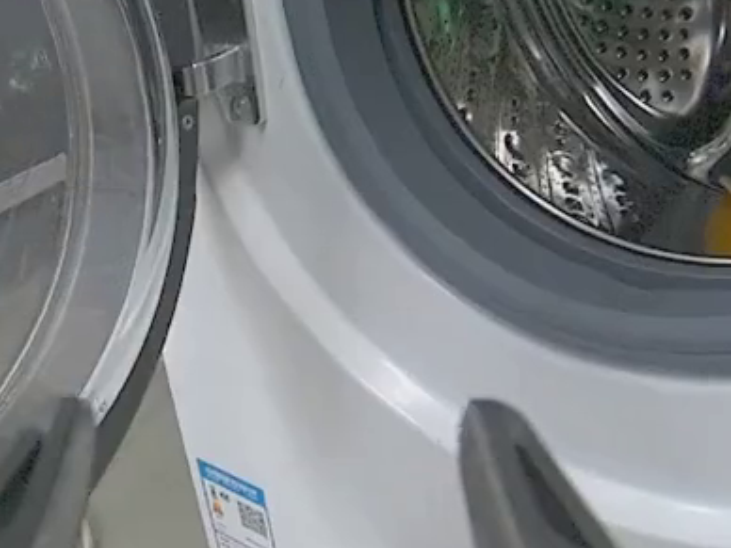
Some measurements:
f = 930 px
Does the camera see pixel x=598, y=294 at a greater distance than pixel x=658, y=225? Answer yes or no. No
What is the distance between the camera and pixel x=479, y=322? ~48.7 cm
Which one's nearer, pixel x=383, y=162 or pixel x=507, y=123? Pixel x=383, y=162
How far back from the lens is pixel x=204, y=456? ~67.2 cm
